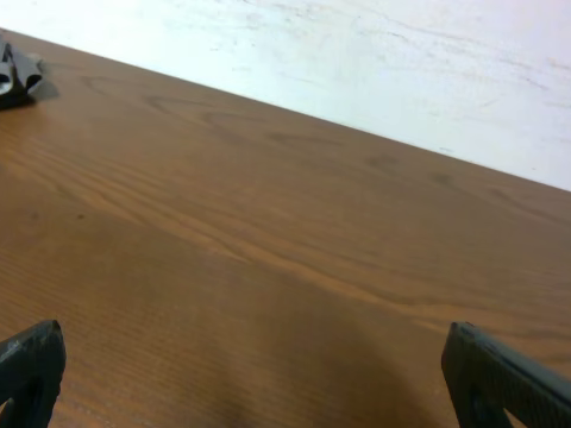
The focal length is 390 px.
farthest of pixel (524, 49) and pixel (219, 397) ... pixel (524, 49)
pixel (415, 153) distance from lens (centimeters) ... 58.2
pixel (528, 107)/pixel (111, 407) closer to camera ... pixel (111, 407)
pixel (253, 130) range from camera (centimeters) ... 53.6
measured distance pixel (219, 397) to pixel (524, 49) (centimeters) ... 53.5
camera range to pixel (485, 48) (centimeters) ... 51.1
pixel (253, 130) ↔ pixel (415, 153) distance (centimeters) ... 24.0
